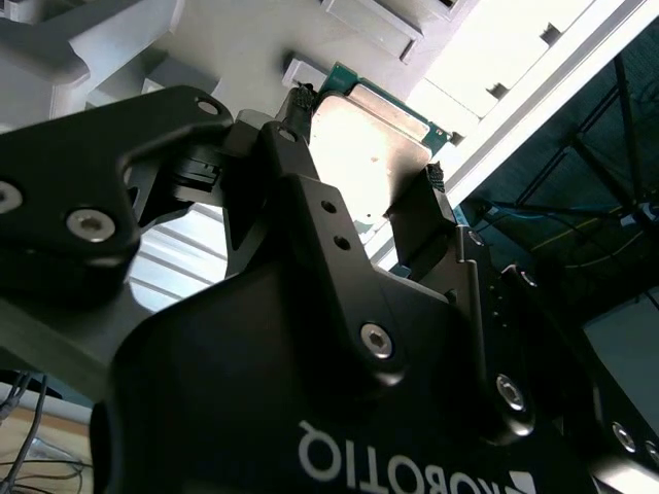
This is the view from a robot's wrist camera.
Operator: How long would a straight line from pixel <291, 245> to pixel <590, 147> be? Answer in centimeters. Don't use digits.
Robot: one hundred thirty-six centimetres
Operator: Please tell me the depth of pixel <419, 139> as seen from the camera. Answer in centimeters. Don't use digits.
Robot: sixteen centimetres
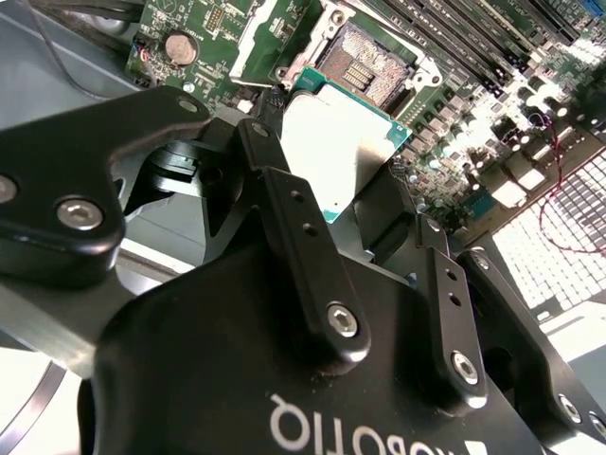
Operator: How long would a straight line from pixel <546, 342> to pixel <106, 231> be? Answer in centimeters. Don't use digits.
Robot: twelve centimetres
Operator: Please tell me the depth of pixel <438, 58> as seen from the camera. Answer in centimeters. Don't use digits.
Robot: twenty-six centimetres
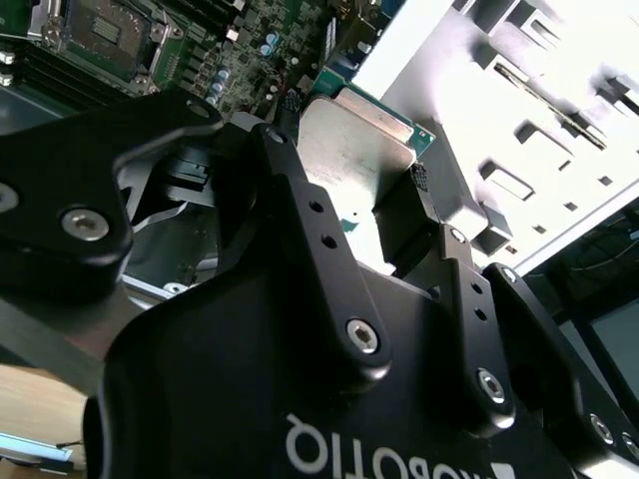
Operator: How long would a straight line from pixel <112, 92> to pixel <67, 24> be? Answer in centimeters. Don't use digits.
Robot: six centimetres
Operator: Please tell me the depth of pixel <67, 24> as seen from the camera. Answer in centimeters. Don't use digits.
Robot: thirty centimetres
